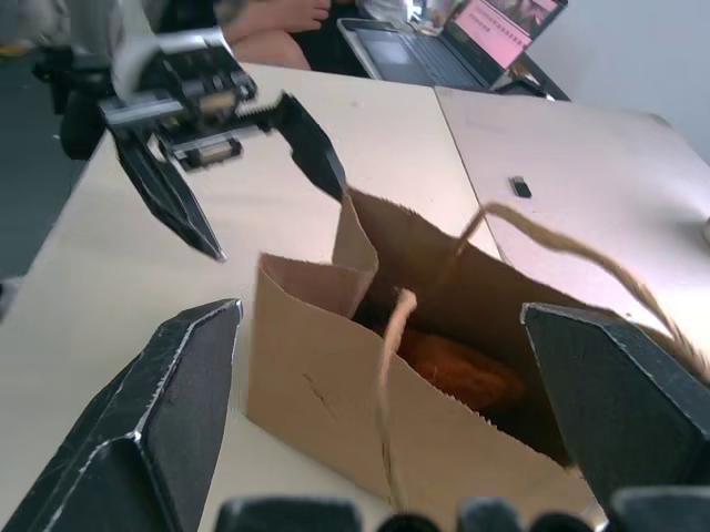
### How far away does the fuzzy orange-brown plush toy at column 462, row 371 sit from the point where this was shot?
21.8 cm.

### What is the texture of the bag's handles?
The handles look like twisted, rope-like cord.

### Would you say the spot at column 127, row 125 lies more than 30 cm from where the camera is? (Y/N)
N.

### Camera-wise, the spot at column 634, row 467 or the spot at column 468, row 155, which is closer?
The spot at column 634, row 467.

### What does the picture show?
A robot gripper reaches toward an open brown paper bag with a fuzzy orange-brown item inside, on a pale table with another gripper's dark fingers in the foreground and a laptop behind.

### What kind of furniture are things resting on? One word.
Table

